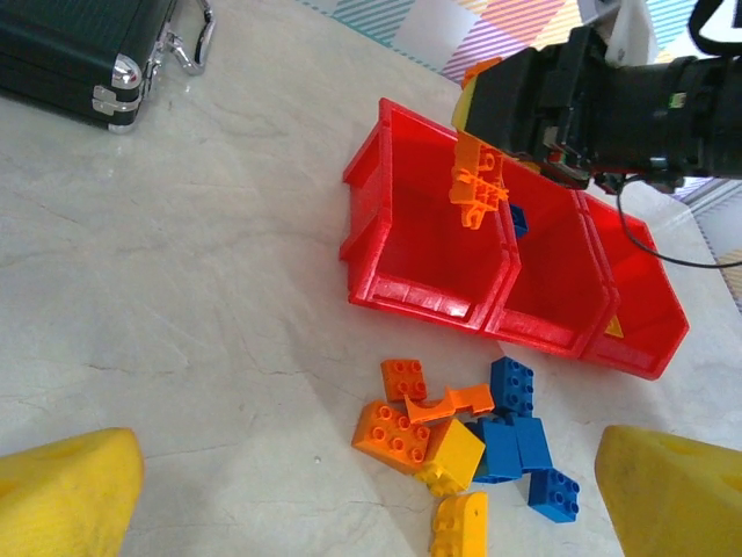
Input: narrower than 7 cm, the blue brick @ (552, 493)? Reply YES or NO.
Output: YES
